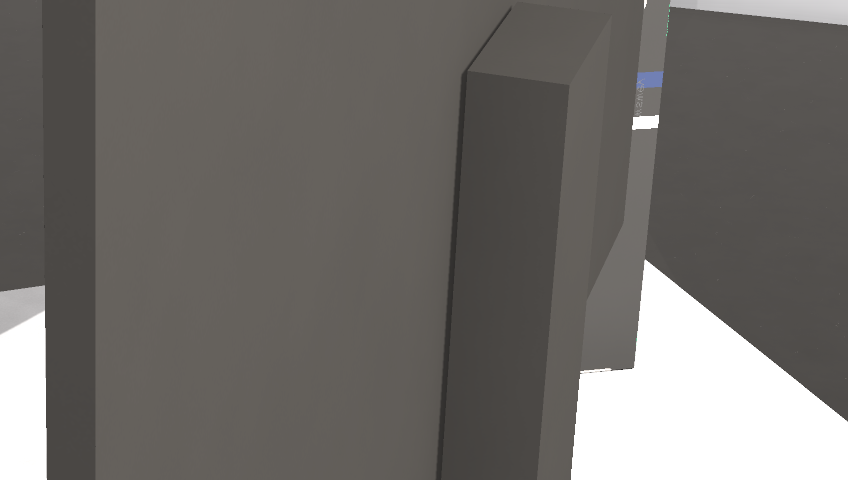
**Compare point 634,173 with point 56,415: which one is closer to the camera?**
point 56,415

**Of the two, point 124,441 and point 603,280, which one is farther back?**
point 603,280

**In this photo, does point 825,264 lie less than 500 centimetres from the point the shot was taken from? Return a boolean.**
True

**is point 308,275 nearer to camera compared to point 650,78
Return a boolean.**
True

